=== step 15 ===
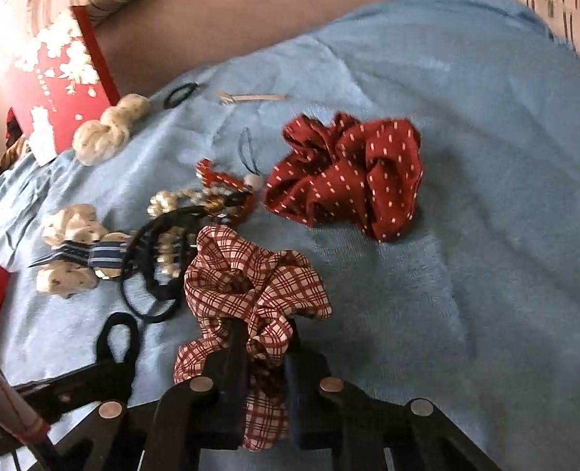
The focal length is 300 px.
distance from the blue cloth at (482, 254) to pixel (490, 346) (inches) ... 1.8
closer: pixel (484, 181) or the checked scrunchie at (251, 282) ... checked scrunchie at (251, 282)
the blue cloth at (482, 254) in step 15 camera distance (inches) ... 5.0
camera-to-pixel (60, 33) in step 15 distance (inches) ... 10.8
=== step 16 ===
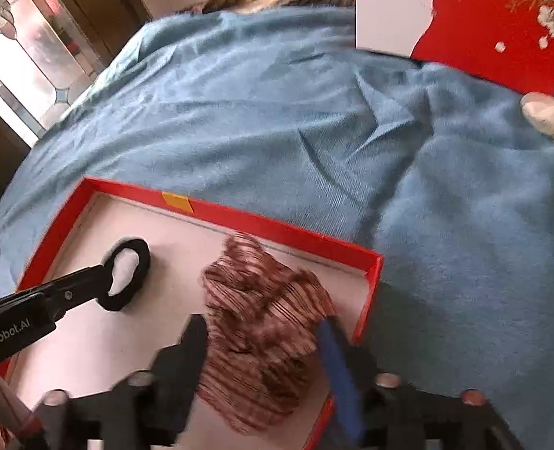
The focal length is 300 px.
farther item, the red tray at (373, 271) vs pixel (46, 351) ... pixel (46, 351)
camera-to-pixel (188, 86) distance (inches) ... 13.2
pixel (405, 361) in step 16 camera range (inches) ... 5.2
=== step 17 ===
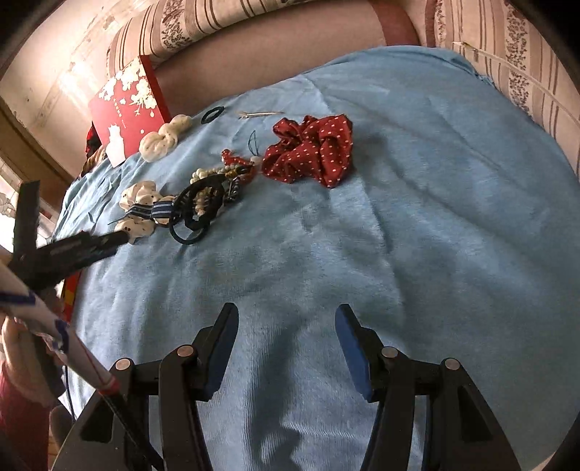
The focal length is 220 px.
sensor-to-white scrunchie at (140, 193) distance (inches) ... 9.5
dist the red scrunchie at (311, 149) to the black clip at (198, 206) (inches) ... 5.1
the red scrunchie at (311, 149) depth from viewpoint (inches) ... 7.0
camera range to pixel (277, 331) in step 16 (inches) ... 4.9
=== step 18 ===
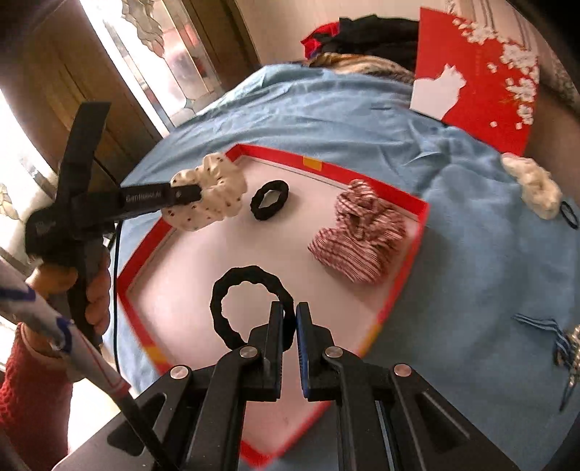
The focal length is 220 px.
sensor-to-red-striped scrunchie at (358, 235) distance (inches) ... 6.8
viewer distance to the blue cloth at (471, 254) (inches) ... 6.4
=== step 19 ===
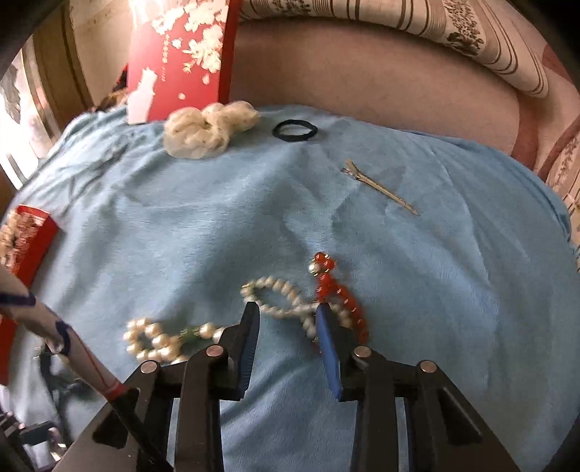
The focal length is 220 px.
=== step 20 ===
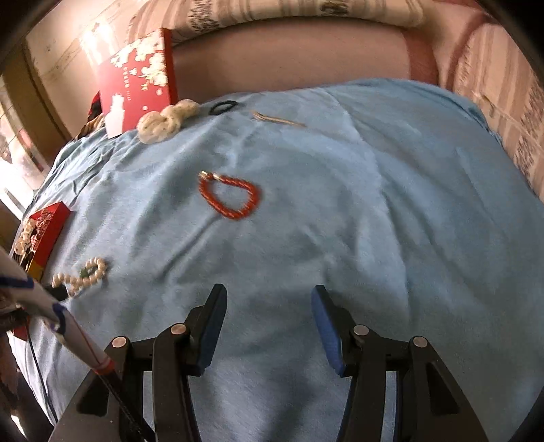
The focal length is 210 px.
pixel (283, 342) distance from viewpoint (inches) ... 4.5
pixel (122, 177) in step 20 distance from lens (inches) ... 9.8
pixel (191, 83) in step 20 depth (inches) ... 15.1
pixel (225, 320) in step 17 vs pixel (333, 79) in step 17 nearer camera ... pixel (225, 320) in step 17
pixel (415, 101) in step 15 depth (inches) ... 7.5
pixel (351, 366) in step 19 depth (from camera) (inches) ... 2.8
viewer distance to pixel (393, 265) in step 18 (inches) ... 6.9
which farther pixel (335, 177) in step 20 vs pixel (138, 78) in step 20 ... pixel (138, 78) in step 20
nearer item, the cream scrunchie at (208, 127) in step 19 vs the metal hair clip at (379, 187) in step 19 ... metal hair clip
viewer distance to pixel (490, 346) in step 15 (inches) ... 4.1
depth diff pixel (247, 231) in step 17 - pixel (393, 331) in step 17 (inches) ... 3.1
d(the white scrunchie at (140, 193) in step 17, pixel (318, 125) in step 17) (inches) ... 9.2
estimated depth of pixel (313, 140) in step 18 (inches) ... 11.6
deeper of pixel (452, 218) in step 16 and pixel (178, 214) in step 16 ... pixel (178, 214) in step 16
